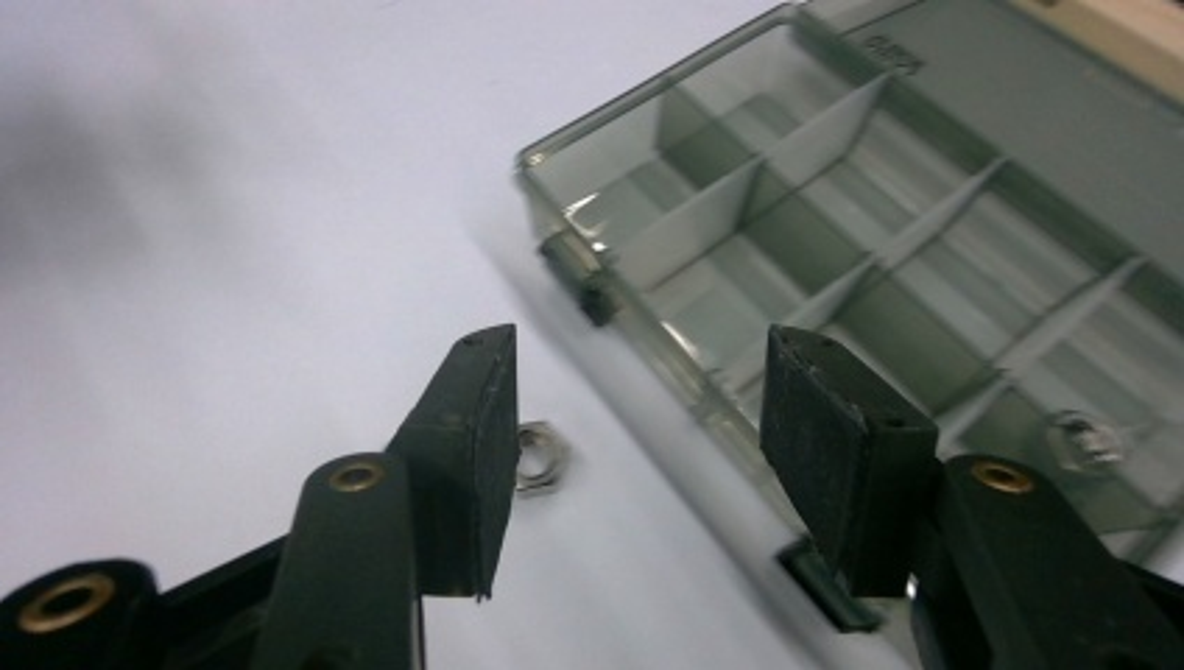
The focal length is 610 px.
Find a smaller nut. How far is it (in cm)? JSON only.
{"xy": [545, 448], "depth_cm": 19.3}
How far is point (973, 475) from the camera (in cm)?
6.6
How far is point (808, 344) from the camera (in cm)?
9.0
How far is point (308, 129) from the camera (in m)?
0.258
